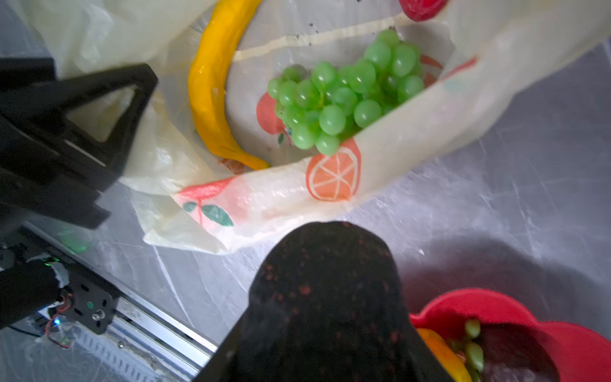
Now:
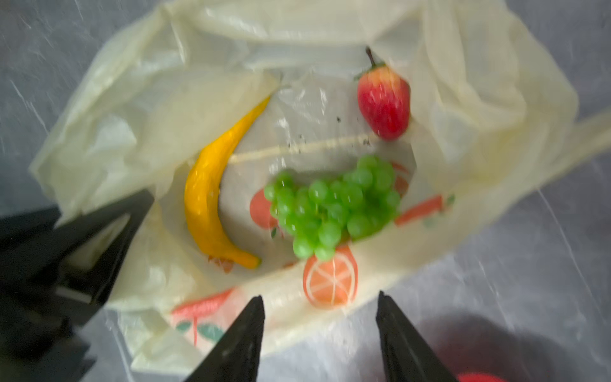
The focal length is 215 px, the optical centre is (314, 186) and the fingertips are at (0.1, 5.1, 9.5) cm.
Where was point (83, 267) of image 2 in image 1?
[93, 134]
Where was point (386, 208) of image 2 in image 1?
[404, 98]
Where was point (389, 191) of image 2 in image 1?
[411, 76]
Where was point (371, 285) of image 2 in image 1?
[375, 174]
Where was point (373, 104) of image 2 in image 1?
out of view
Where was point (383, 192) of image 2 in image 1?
[403, 77]
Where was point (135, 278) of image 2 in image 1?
[146, 160]
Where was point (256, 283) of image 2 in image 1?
[257, 173]
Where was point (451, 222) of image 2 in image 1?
[481, 74]
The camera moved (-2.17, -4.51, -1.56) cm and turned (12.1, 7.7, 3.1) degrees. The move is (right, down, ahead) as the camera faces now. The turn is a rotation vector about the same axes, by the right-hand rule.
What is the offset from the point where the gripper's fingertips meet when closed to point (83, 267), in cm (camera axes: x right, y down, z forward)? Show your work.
Same point in image 1: (93, 134)
Lens distortion: small, but non-square pixels can throw off triangulation
Depth ≈ 14.6 cm
Right of the camera ≈ -15.8 cm
Down from the camera ≈ 5.2 cm
Offset = (right, down, depth) − fingertips = (-15.8, 5.2, 14.6) − (0.1, 5.1, 9.5) = (-15.9, 0.1, 5.1) cm
Between the fingers? no
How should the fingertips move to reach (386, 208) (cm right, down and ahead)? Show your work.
Same point in image 1: (404, 98)
Lens distortion: small, but non-square pixels can throw off triangulation
Depth ≈ 18.7 cm
Right of the camera = (x − centre x) × depth / focal length = (386 − 314) × 18.7 / 215 = 6.3 cm
Down from the camera = (y − centre y) × depth / focal length = (208 − 186) × 18.7 / 215 = 1.9 cm
Offset = (right, down, depth) − fingertips = (6.3, 1.9, 18.7) − (0.1, 5.1, 9.5) = (6.2, -3.2, 9.2) cm
Between the fingers? no
